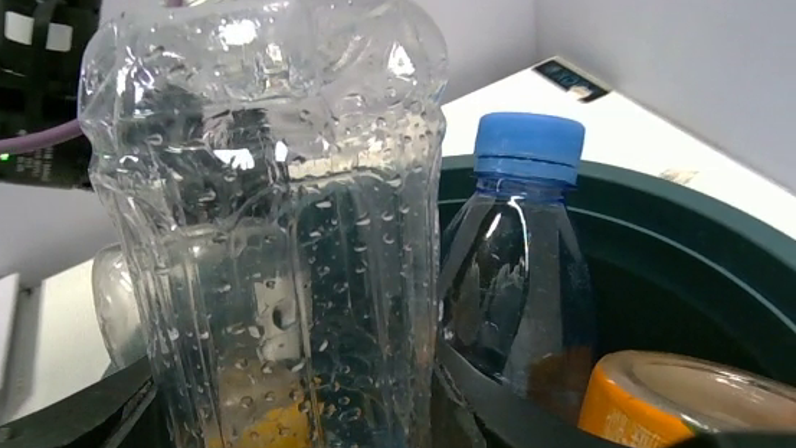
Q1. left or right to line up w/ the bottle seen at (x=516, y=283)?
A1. Right.

